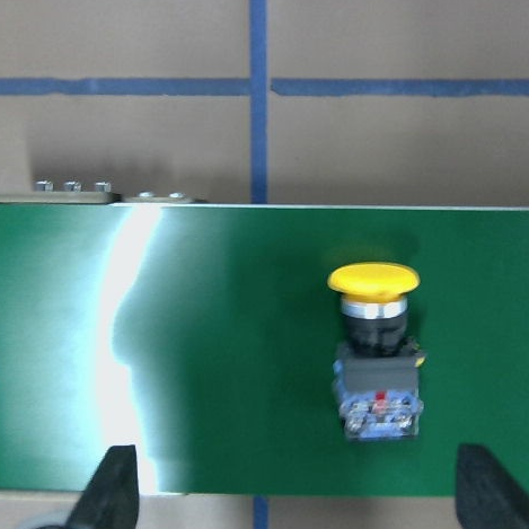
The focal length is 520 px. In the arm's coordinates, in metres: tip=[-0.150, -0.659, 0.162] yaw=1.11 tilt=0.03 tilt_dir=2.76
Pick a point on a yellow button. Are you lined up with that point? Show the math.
Yellow button: at (377, 281)
Going straight down, the gripper lands at: (288, 364)
Gap right in the picture: about 0.041 m
Gap up in the picture: about 0.043 m
Picture right, in the arm's axes = (cos(yaw), sin(yaw)) = (cos(1.11), sin(1.11)) = (0.445, 0.896)
Picture up, in the arm's axes = (-sin(yaw), cos(yaw)) = (-0.896, 0.445)
Move = gap right * picture right + gap up * picture up = 0.041 * (0.445, 0.896) + 0.043 * (-0.896, 0.445) = (-0.020, 0.056) m
Target = tip + move = (-0.150, -0.659) + (-0.020, 0.056) = (-0.170, -0.603) m
Distance to move = sqrt((-0.020)^2 + 0.056^2) = 0.059 m
Lined up (within 0.02 m)? 0.059 >= 0.02, so no
